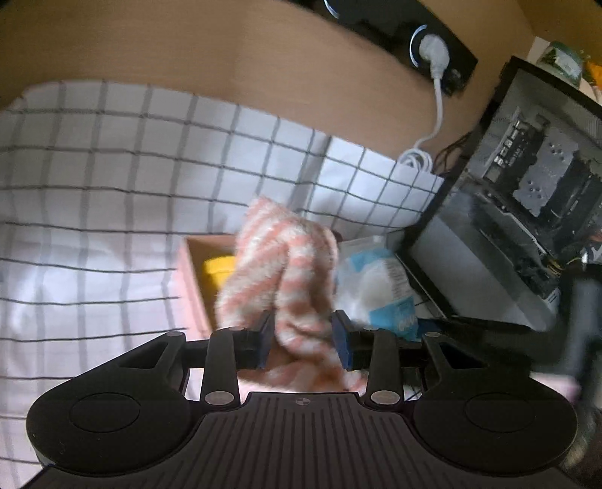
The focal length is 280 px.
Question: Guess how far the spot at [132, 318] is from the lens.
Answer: About 234 mm.

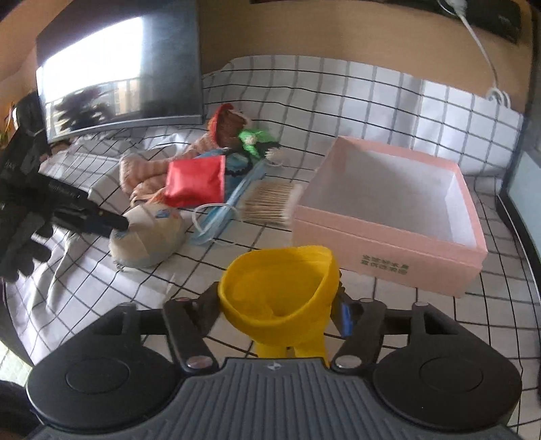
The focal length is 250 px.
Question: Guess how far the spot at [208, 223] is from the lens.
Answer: About 291 mm.

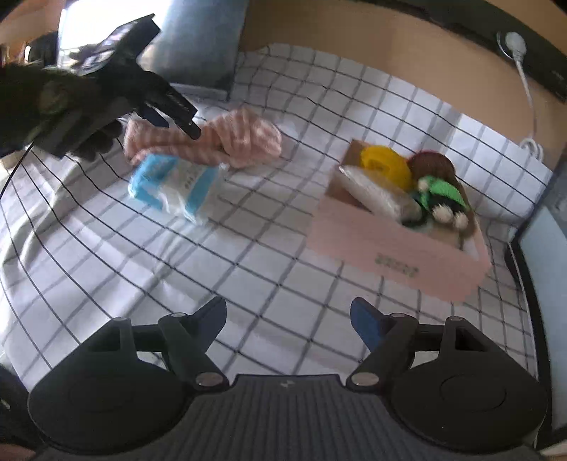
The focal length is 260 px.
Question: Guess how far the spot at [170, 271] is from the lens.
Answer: About 212 mm.

